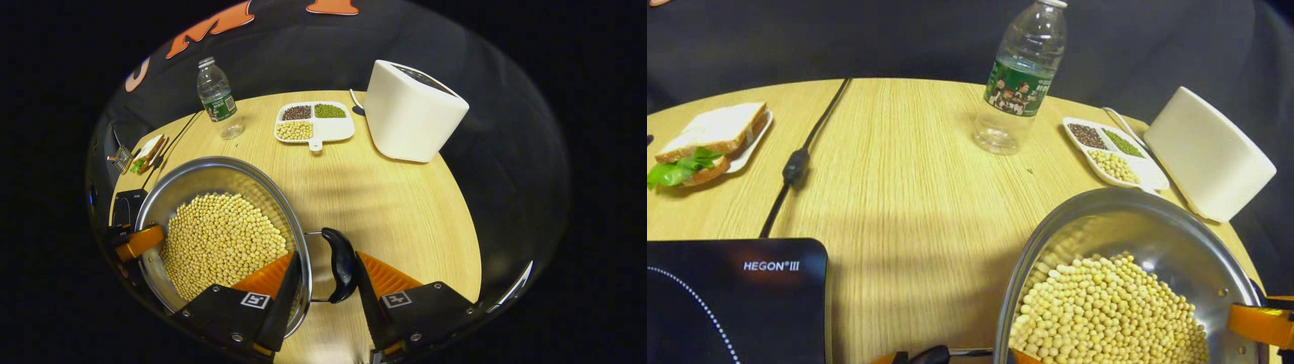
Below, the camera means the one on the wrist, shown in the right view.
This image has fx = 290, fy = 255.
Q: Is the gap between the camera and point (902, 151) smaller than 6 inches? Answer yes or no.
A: No
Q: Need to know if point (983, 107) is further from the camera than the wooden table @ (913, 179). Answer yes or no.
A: Yes
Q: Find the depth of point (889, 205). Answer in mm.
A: ~208 millimetres
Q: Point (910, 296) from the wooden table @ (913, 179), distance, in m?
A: ~0.114 metres
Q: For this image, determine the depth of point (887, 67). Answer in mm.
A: ~470 millimetres
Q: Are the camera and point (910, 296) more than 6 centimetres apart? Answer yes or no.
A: Yes
